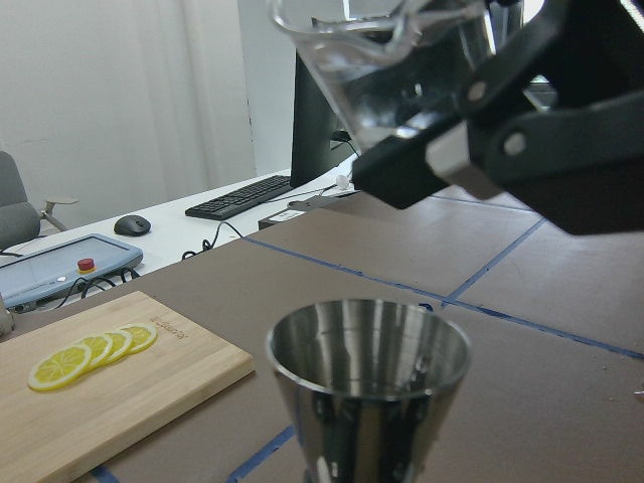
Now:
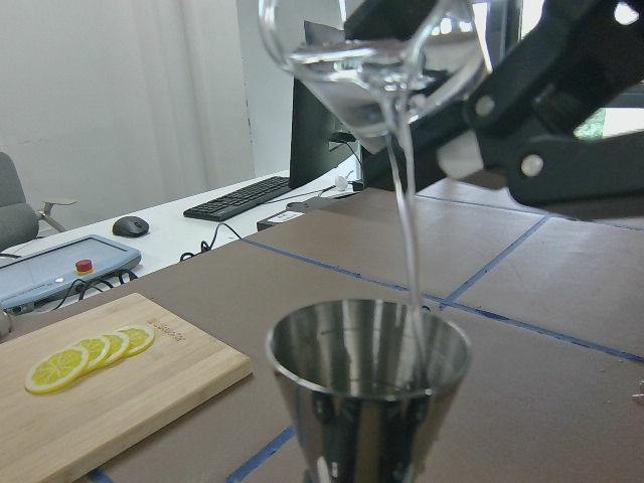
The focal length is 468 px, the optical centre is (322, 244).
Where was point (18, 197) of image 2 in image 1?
[20, 197]
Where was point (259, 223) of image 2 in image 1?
[260, 222]
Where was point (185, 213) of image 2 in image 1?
[187, 212]
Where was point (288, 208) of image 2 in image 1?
[289, 207]
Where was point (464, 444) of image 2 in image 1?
[466, 441]
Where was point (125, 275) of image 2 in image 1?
[127, 273]
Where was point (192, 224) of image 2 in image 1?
[194, 223]
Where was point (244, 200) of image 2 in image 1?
[245, 199]
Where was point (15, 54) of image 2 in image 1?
[16, 54]
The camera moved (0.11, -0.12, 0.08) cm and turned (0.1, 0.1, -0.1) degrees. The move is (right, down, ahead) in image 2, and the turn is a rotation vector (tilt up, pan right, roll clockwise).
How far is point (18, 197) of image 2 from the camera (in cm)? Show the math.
In image 1: (20, 197)
Lens distortion: small
Without the rotation = (20, 197) rotated by (-0.1, -0.1, 0.1) degrees = (19, 197)
Shift in x = 19 − 18 = 1 px, too small to triangulate
Estimated depth ≈ 209.5 cm
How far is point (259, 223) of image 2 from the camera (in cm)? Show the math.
In image 1: (260, 222)
Lens distortion: small
Without the rotation = (260, 222) rotated by (-0.1, -0.1, 0.1) degrees = (259, 223)
Shift in x = 259 − 259 = 0 px, too small to triangulate
Estimated depth ≈ 103.1 cm
